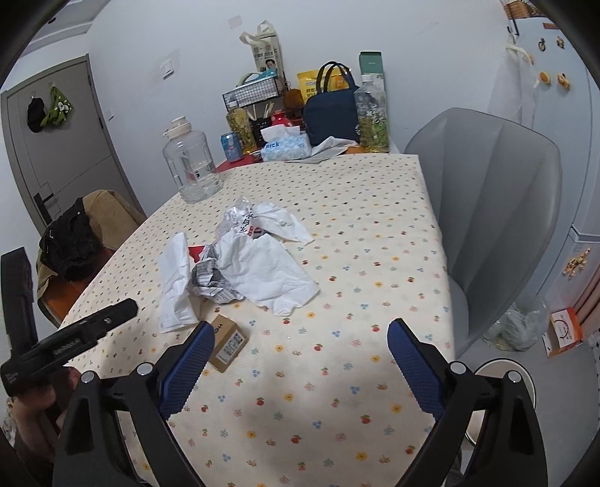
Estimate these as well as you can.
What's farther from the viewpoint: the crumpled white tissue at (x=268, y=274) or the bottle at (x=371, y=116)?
the bottle
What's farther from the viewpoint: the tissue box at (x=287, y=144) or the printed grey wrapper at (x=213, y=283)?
the tissue box
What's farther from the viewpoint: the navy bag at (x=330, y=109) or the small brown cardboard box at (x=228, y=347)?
the navy bag
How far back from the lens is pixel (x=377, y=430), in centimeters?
13.2 centimeters
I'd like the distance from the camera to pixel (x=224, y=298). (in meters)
0.252 meters
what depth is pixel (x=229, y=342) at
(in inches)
7.8 inches
